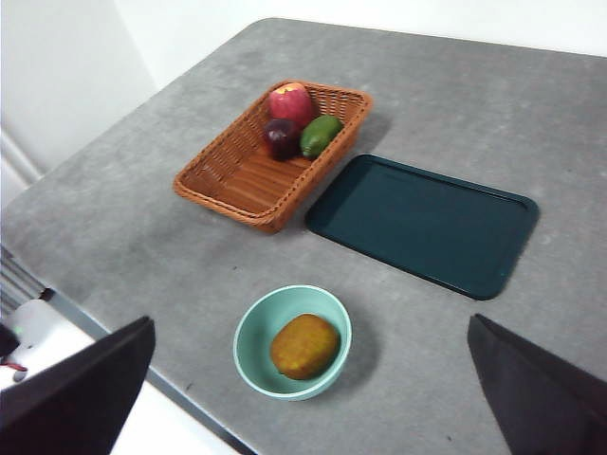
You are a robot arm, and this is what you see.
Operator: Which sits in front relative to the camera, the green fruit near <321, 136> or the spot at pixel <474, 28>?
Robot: the green fruit near <321, 136>
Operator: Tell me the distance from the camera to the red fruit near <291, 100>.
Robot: roughly 0.669 metres
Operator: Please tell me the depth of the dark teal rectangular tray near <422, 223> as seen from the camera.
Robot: roughly 0.552 metres
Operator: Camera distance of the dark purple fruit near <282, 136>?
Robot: roughly 0.636 metres
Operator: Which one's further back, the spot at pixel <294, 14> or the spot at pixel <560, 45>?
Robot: the spot at pixel <294, 14>
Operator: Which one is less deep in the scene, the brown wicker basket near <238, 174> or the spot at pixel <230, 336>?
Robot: the spot at pixel <230, 336>
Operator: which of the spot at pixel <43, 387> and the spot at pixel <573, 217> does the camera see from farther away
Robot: the spot at pixel <573, 217>
